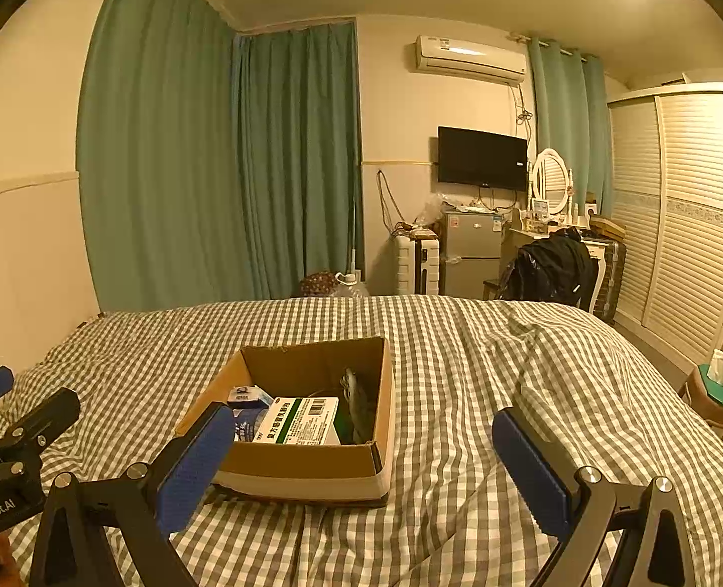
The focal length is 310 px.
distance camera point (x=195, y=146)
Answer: In camera coordinates, point (x=195, y=146) has a depth of 4.8 ft.
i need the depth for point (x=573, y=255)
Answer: The camera depth at point (x=573, y=255) is 3.7 ft.
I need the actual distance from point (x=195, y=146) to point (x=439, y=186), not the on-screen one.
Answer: The distance of point (x=195, y=146) from point (x=439, y=186) is about 5.5 ft.
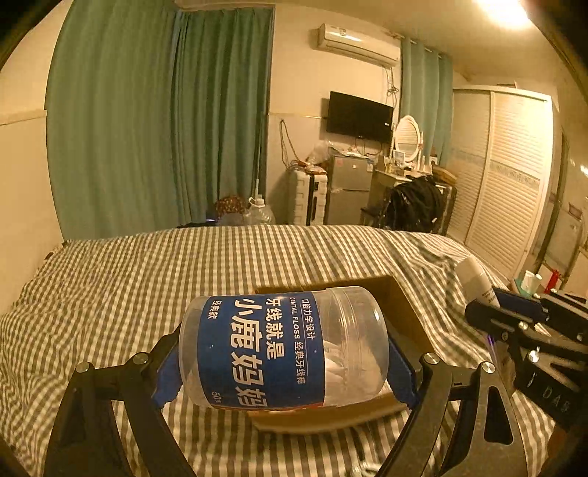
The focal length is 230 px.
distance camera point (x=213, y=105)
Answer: In camera coordinates, point (x=213, y=105) has a depth of 5.8 ft.
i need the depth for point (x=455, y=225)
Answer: The camera depth at point (x=455, y=225) is 6.9 ft.
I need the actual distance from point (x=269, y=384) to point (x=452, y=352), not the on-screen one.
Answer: The distance of point (x=269, y=384) from point (x=452, y=352) is about 1.3 ft.
